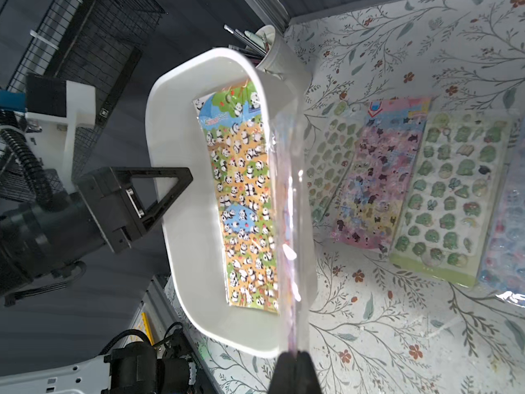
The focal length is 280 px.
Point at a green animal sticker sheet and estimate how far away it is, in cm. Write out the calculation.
Position in the image: (448, 206)
Edge pixels: (431, 275), (472, 111)
Apparent size = √((472 - 431)² + (275 - 111)²) = 169 px
True size ≈ 19.8 cm
Distance from the camera = focal length × true size / apparent size = 280 × 19.8 / 169 = 32.8 cm
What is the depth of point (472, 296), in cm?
28.8
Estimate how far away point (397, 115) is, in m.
0.42
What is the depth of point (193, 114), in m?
0.29
